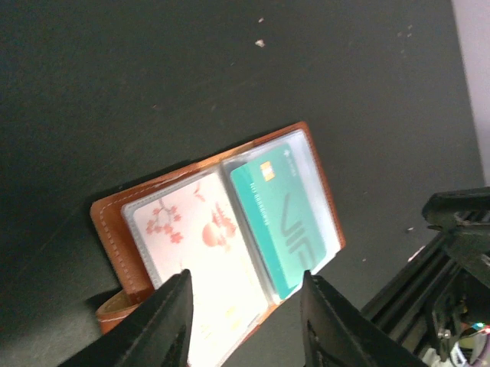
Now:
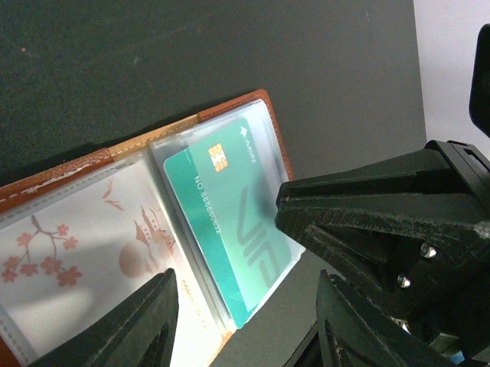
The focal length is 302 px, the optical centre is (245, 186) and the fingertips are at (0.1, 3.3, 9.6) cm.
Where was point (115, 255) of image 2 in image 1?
[200, 230]
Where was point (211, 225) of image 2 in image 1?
[261, 219]
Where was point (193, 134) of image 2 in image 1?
[250, 154]
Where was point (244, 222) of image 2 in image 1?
[287, 219]
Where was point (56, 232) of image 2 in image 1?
[170, 210]
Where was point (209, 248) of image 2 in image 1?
[260, 235]
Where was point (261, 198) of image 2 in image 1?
[300, 202]
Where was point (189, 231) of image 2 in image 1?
[246, 221]
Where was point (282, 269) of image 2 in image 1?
[318, 261]
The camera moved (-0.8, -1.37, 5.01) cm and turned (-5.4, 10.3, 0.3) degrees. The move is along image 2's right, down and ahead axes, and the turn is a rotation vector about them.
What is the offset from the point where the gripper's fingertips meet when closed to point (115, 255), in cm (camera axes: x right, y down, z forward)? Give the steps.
Same point in image 1: (200, 230)
Lens distortion: small
Without the rotation = (200, 230) rotated by (5.4, -10.3, -0.3) degrees = (143, 203)
Shift in y = 203 - 255 = -52 px
Pixels from centre = 203 - 186 = 17 px
Depth = (focal length × move down - pixels from centre × move ahead) / shift = (302 × (-1.37) - 17 × 5.01) / (-52) = (-413.74 - 85.17) / (-52) = -498.91 / (-52) = 9.6 cm
Right of the camera = (x - centre x) × depth / focal length = (115 - 245) × 9.6 / 302 = -4.1 cm
Down from the camera = (y - centre y) × depth / focal length = (255 - 186) × 9.6 / 302 = 2.2 cm
Offset = (right, down, depth) - fingertips = (-4.1, 2.2, 9.6) - (0.1, 3.3, 9.6) = (-4.2, -1.1, 0.0) cm
Between the fingers? maybe
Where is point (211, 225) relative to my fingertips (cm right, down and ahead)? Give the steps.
Same point in image 1: (261, 219)
Lens distortion: small
Without the rotation = (261, 219) rotated by (5.4, -10.3, -0.3) degrees = (207, 191)
Shift in y = 191 - 225 = -34 px
Pixels from centre = 191 - 186 = 5 px
Depth = (focal length × move down - pixels from centre × move ahead) / shift = (302 × (-1.37) - 5 × 5.01) / (-34) = (-413.74 - 25.05) / (-34) = -438.79 / (-34) = 12.9 cm
Right of the camera = (x - centre x) × depth / focal length = (211 - 245) × 12.9 / 302 = -1.5 cm
Down from the camera = (y - centre y) × depth / focal length = (225 - 186) × 12.9 / 302 = 1.7 cm
Offset = (right, down, depth) - fingertips = (-1.5, 1.7, 12.9) - (0.1, 3.3, 9.6) = (-1.6, -1.6, 3.3) cm
Between the fingers? no
